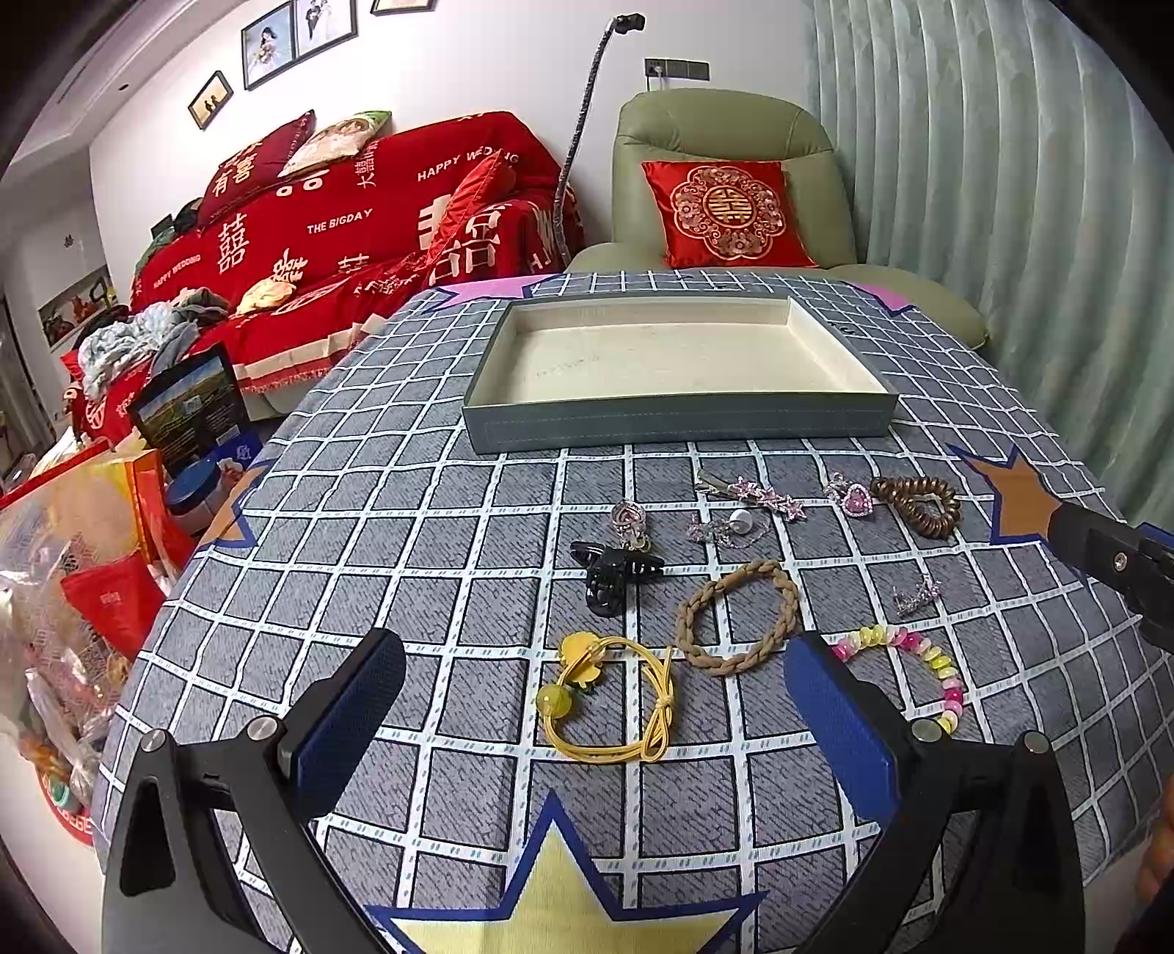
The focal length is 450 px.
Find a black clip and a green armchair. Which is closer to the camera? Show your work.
Black clip: pixel (613, 568), depth ≈ 18.8 cm
Green armchair: pixel (666, 124), depth ≈ 101.1 cm
Compare the depths: 18.8 < 101.1
Closer: black clip
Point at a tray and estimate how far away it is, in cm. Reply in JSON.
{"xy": [596, 369], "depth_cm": 34.8}
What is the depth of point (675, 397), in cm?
25.3
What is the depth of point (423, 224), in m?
1.31
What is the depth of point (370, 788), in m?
0.13
